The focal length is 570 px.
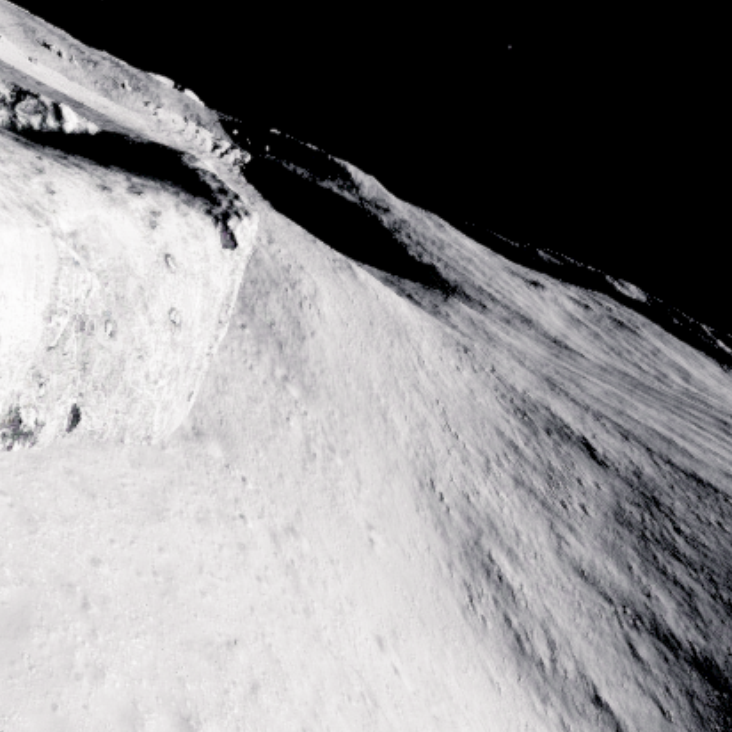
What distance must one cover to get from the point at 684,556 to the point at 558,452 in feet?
47.6

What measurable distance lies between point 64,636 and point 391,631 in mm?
16578

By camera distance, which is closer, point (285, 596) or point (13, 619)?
point (13, 619)

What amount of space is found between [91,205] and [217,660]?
1029cm

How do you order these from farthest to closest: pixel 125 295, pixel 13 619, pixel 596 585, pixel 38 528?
pixel 596 585
pixel 125 295
pixel 38 528
pixel 13 619

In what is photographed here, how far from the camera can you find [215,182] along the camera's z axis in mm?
20527

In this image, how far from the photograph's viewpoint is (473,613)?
3146 centimetres

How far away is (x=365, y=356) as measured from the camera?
45699 mm

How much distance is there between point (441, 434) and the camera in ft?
156

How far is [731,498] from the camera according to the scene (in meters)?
80.1

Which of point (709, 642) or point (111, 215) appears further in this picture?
point (709, 642)

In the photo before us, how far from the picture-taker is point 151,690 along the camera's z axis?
26.4 ft

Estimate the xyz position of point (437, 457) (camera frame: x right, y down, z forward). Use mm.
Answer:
(5142, 6999, 43418)

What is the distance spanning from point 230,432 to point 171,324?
327 inches

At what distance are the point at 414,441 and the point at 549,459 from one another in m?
24.1

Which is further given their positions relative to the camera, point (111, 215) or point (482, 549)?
point (482, 549)

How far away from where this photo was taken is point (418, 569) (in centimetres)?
3002

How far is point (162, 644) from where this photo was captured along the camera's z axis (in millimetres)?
9171

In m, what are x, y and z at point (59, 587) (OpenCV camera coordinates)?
(-4.75, 3.44, 8.06)

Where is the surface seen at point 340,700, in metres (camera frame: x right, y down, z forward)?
(-0.66, 8.16, 13.39)

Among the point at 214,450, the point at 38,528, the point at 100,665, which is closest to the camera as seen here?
the point at 100,665

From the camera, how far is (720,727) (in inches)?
1513

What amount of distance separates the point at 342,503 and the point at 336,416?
27.1 ft
